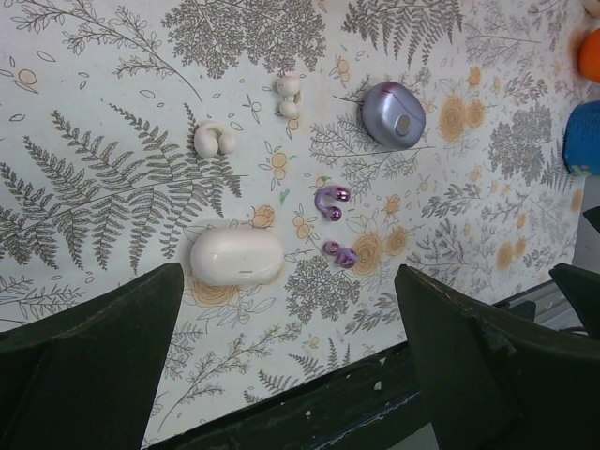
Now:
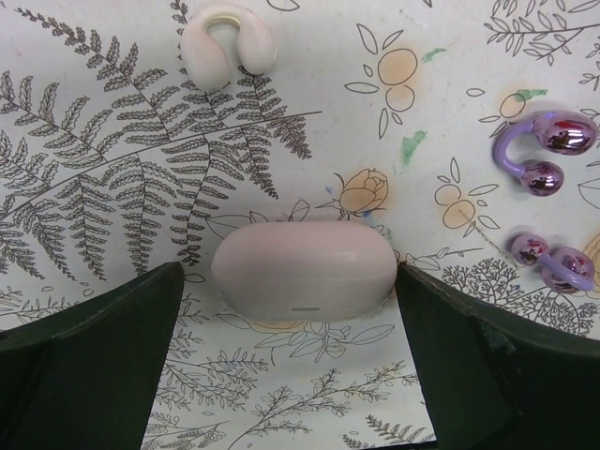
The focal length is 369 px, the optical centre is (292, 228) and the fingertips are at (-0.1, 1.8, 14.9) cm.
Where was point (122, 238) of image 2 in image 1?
[128, 238]
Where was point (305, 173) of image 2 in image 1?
[237, 205]
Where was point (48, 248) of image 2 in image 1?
[70, 244]
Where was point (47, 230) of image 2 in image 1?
[75, 230]
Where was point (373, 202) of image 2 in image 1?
[267, 222]
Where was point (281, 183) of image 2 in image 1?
[226, 209]
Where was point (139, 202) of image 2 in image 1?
[145, 215]
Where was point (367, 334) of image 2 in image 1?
[262, 304]
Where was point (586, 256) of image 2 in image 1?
[354, 251]
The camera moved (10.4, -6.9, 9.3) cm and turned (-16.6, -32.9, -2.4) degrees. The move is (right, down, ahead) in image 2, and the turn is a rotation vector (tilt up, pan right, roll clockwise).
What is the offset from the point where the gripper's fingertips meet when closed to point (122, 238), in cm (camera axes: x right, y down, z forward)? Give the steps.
Match in image 1: (128, 238)
Lens distortion: small
Corrected for the turn = (128, 238) rotated by (16.6, 32.9, 2.4) degrees = (352, 127)
Shift in x = 352 - 122 = 230 px
Pixels from centre = 352 - 292 = 60 px
Depth = (focal length * move right - pixels from centre * move ahead) / shift = (369 * 10.4 - 60 * 9.3) / 230 = (3837.6 - 558) / 230 = 3279.6 / 230 = 14.3 cm
Right of the camera = (x - centre x) * depth / focal length = (122 - 292) * 14.3 / 369 = -6.6 cm
Down from the camera = (y - centre y) * depth / focal length = (238 - 228) * 14.3 / 369 = 0.4 cm
From the fingertips = (right, down, depth) - fingertips = (-6.6, 0.4, 14.3) - (-0.1, 1.8, 14.9) = (-6.5, -1.4, -0.6) cm
Between the fingers? no
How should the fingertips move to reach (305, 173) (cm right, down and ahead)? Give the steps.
Match in image 1: (237, 205)
Lens distortion: small
Corrected for the turn = (237, 205) rotated by (16.6, 32.9, 2.4) degrees = (469, 84)
Shift in x = 469 - 305 = 164 px
Pixels from centre = 469 - 292 = 177 px
Depth = (focal length * move right - pixels from centre * move ahead) / shift = (369 * 10.4 - 177 * 9.3) / 164 = (3837.6 - 1646.1) / 164 = 2191.5 / 164 = 13.4 cm
Right of the camera = (x - centre x) * depth / focal length = (305 - 292) * 13.4 / 369 = 0.5 cm
Down from the camera = (y - centre y) * depth / focal length = (173 - 228) * 13.4 / 369 = -2.0 cm
From the fingertips = (right, down, depth) - fingertips = (0.5, -2.0, 13.4) - (-0.1, 1.8, 14.9) = (0.6, -3.8, -1.5) cm
Between the fingers? no
